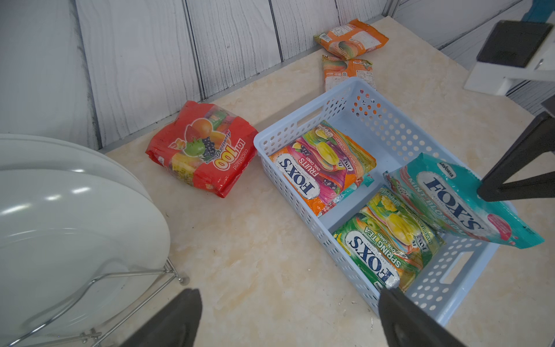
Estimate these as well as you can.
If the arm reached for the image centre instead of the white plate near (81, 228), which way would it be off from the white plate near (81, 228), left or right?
right
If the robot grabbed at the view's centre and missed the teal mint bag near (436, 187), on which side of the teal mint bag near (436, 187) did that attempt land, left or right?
left
